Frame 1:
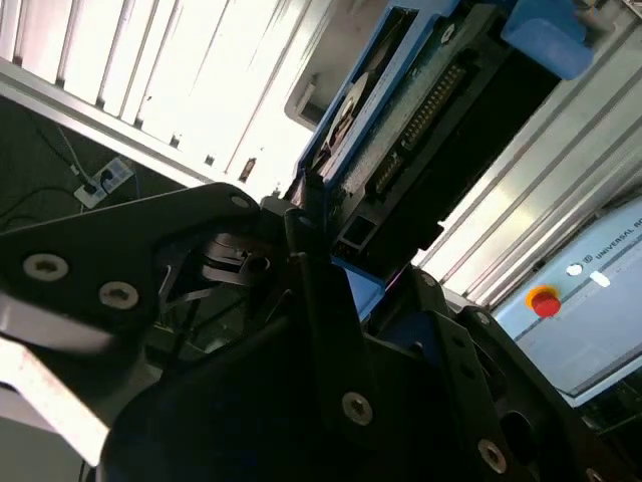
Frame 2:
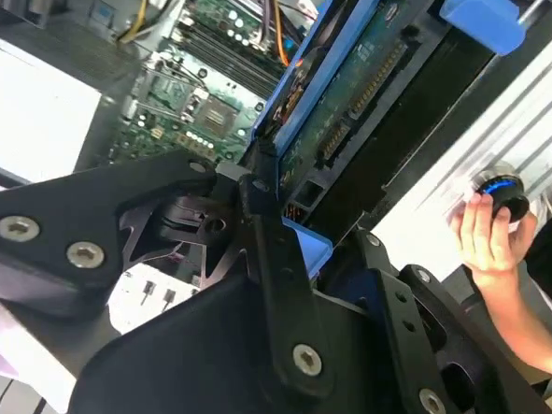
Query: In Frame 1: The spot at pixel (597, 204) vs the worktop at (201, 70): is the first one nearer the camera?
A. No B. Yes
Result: A. No
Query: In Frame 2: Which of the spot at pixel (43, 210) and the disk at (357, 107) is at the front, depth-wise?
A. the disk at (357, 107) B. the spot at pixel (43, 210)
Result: B. the spot at pixel (43, 210)
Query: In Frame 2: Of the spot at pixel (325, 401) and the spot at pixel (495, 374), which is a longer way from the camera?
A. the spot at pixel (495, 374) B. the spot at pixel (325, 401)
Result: A. the spot at pixel (495, 374)
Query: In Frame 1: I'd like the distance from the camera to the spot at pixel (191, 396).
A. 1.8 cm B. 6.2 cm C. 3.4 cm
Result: B. 6.2 cm
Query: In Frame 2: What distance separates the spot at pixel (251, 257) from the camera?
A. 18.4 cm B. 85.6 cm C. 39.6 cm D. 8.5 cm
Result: D. 8.5 cm
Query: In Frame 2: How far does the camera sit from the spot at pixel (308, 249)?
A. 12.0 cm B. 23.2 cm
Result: A. 12.0 cm
